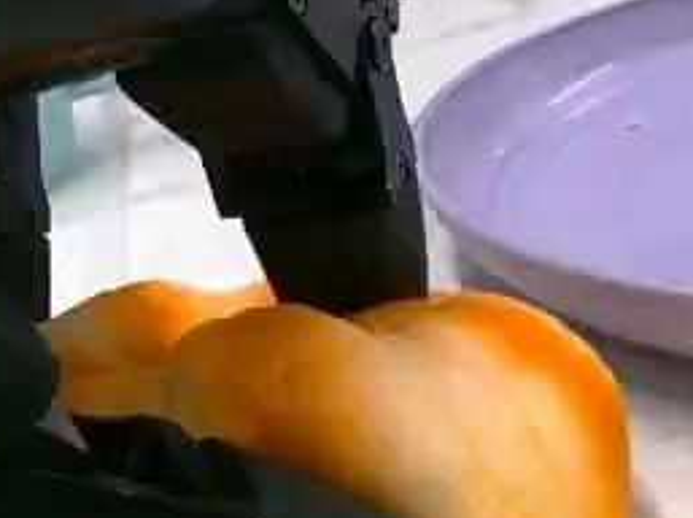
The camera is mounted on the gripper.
I'd like the distance from the camera to pixel (133, 225). (Unit: cm) Format: JSON -> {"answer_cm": 33.2}
Work out how far pixel (138, 217) is from the camera's viewpoint. (Unit: cm) Format: JSON -> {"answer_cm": 33.9}
Estimate the camera's range to pixel (661, 379). (Unit: cm) Format: JSON -> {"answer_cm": 20.3}
What's the range from the camera to pixel (605, 200) in cm? Format: JSON -> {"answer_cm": 26.0}
I wonder if pixel (427, 20) is further away from the camera than pixel (187, 206). Format: JSON -> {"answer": true}
Depth estimate for pixel (208, 252), please. (Unit: cm) Format: JSON -> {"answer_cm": 30.2}
